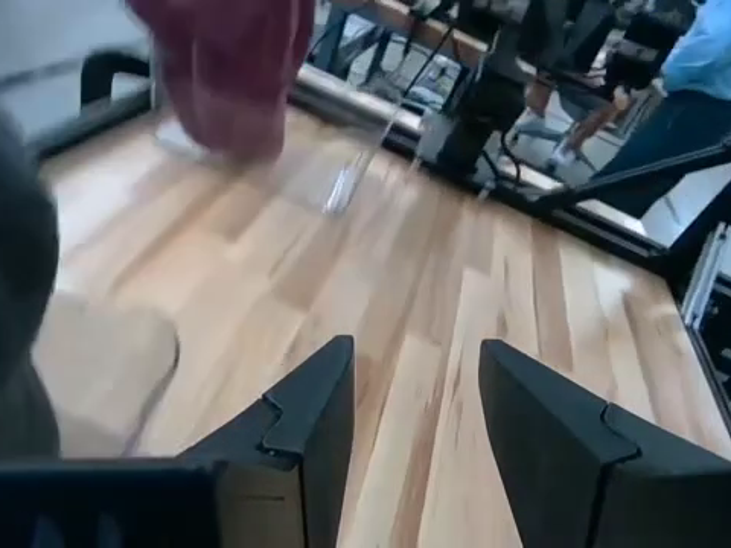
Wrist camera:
What depth would a depth sensor at the camera report for the point at (x=293, y=522) (mm)? Answer in JSON.

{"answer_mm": 58}

Is the point at (x=204, y=291) set back farther from the camera than the point at (x=619, y=191)? Answer in JSON.

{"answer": false}

Estimate the distance from the camera to the point at (x=309, y=148). I need it in mm. Answer in JSON.

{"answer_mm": 671}

Out of the point at (x=320, y=52) and the point at (x=702, y=291), which one is the farther away? Answer in JSON.

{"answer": "point at (x=320, y=52)"}

